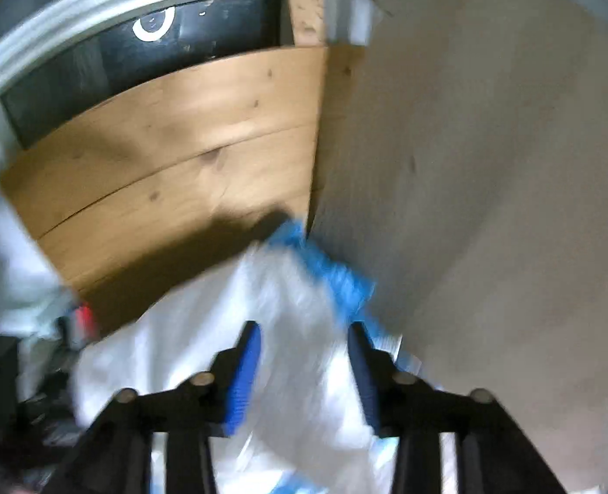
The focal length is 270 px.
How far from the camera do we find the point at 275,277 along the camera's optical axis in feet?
0.769

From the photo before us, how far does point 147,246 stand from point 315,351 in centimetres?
24.5

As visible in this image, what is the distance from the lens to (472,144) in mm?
153

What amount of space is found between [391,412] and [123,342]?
23.9 cm

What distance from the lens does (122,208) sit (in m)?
0.255

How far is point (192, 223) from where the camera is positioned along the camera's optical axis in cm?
31.6

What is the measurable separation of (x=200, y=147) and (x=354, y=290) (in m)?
0.220

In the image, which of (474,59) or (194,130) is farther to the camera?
(194,130)

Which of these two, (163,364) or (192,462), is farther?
(163,364)

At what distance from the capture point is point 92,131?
7.33 inches

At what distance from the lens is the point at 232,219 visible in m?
0.341

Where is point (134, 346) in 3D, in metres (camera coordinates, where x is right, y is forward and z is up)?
(-0.154, 0.196, -0.088)

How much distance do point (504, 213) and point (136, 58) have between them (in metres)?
0.367

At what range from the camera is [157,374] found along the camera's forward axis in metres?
0.183

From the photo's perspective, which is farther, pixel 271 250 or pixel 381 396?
pixel 271 250

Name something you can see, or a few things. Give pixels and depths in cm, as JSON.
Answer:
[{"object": "blue cloth", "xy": [333, 273], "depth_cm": 24.5}, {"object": "white garment", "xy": [172, 360], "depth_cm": 19.0}]

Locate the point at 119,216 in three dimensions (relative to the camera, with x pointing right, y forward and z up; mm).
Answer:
(-215, 257, 38)

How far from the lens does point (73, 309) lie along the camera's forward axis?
27.6 cm
